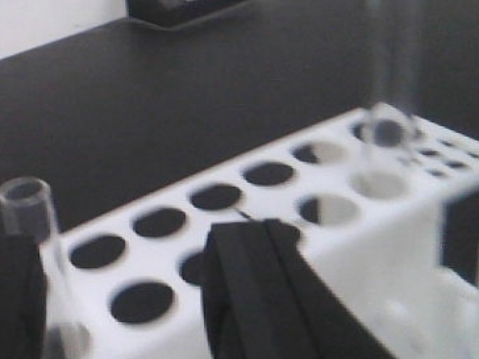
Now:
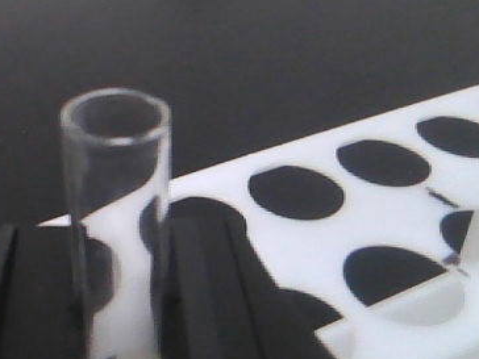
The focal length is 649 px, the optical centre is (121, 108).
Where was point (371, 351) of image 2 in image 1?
[183, 304]
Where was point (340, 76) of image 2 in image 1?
[255, 129]
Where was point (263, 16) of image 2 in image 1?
[198, 85]
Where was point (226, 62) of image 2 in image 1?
[167, 129]
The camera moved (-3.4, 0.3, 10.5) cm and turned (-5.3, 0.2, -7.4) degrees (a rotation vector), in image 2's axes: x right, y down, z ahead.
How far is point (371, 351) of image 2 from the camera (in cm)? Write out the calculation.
In image 1: (183, 304)
Lens distortion: small
Corrected for the turn = (183, 304) rotated by (5.3, -0.2, 7.4) degrees = (158, 246)
Disparity in x = 158 - 371 = -213 px
Pixels from centre = 158 - 121 = 37 px
Depth = (focal length * move right - pixels from centre * move ahead) / disparity = (649 * (-3.4) - 37 * 10.5) / (-213) = (-2206.6 - 388.5) / (-213) = -2595.1 / (-213) = 12.2 cm
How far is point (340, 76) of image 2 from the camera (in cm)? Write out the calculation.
In image 1: (255, 129)
Lens distortion: small
Corrected for the turn = (255, 129) rotated by (5.3, -0.2, 7.4) degrees = (253, 86)
Disparity in x = 253 - 340 = -87 px
Pixels from centre = 253 - 121 = 132 px
Depth = (focal length * move right - pixels from centre * move ahead) / disparity = (649 * (-3.4) - 132 * 10.5) / (-87) = (-2206.6 - 1386) / (-87) = -3592.6 / (-87) = 41.3 cm
